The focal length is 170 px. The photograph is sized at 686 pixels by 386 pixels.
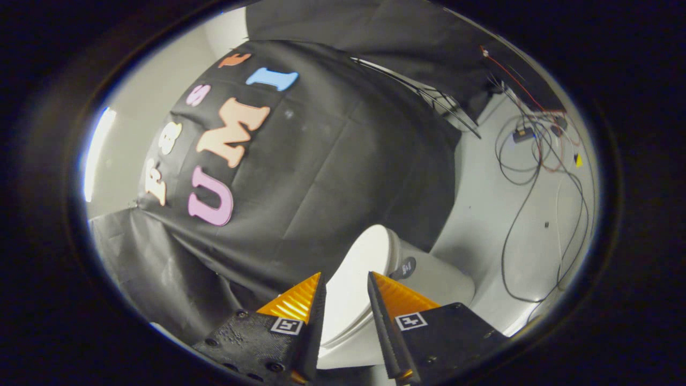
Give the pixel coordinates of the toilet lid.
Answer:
[356,279]

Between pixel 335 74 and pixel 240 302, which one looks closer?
pixel 240 302

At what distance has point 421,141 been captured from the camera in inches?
26.55

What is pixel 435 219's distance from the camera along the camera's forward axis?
0.71 meters

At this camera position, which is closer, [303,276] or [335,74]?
[335,74]

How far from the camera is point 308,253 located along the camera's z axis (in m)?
0.73

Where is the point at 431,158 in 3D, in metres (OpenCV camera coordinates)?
(0.369, -0.195, 0.687)

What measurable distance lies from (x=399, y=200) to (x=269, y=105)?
30.89 inches

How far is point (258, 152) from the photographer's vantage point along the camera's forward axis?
2.208 feet

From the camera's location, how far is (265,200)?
2.297 feet

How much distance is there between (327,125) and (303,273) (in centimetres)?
78.0

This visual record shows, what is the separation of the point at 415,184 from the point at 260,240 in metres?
0.76

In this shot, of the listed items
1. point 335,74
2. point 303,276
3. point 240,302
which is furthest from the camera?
point 303,276

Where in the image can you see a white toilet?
(429, 279)

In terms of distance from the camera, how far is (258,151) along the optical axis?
673 millimetres

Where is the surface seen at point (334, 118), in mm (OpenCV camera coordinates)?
(-55, -373, 651)

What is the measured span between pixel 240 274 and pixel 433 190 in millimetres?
1062

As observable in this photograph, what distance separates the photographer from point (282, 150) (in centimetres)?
67.3

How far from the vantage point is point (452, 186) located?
701 millimetres

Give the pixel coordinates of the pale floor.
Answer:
(482, 214)
